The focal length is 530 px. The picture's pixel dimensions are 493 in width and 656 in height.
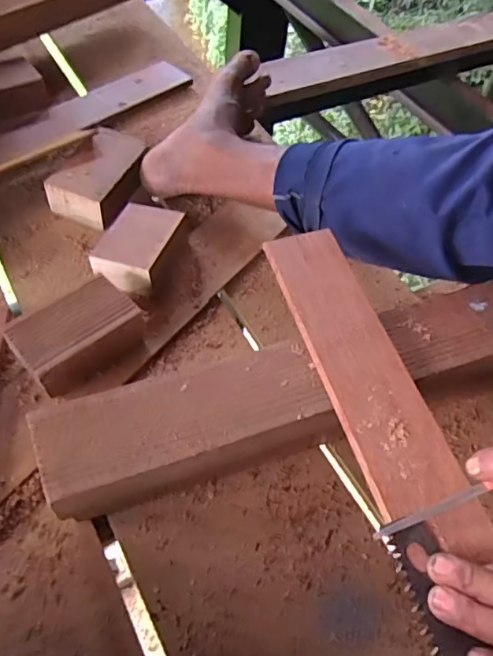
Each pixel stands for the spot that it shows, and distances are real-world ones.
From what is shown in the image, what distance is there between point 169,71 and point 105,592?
662 millimetres

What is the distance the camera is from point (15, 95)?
0.640 m

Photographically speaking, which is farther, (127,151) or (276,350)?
(127,151)

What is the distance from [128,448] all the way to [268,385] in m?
0.114

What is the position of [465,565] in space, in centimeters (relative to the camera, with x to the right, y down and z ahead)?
(13.3, 14.4, 32.1)

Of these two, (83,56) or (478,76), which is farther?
(478,76)

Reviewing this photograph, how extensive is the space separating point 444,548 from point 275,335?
25.7 cm

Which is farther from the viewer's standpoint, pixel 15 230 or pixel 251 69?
pixel 251 69

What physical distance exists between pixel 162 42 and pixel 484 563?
0.805m

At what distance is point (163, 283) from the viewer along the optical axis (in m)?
0.540

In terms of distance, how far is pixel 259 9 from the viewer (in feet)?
4.451

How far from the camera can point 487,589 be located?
30.7cm

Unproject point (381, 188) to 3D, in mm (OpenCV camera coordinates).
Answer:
(127, -131, 495)

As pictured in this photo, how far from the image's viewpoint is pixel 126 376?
48.8 centimetres

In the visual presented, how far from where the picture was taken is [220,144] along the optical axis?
57.2 cm

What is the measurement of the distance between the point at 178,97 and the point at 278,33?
938mm

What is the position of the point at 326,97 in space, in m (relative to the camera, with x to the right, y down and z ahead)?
(0.133, -0.385, 0.878)

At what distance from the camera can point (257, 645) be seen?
1.254 feet

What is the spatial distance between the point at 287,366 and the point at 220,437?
0.080m

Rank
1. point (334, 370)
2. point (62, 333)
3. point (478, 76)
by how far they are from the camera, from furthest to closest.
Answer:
point (478, 76) → point (62, 333) → point (334, 370)

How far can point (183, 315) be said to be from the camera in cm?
53.2

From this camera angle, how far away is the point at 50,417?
0.373 meters

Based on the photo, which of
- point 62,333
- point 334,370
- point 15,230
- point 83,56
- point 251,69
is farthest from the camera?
point 83,56
